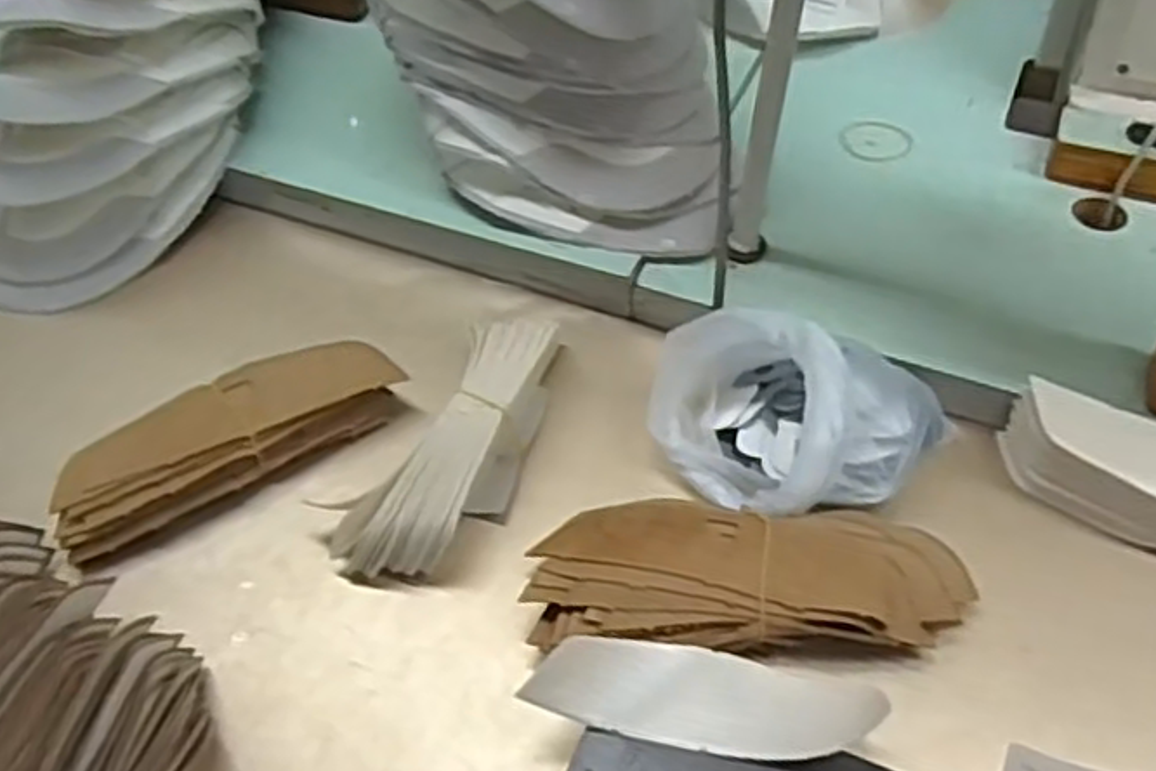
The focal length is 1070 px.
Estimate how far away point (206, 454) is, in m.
0.620
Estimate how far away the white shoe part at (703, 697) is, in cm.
49.2
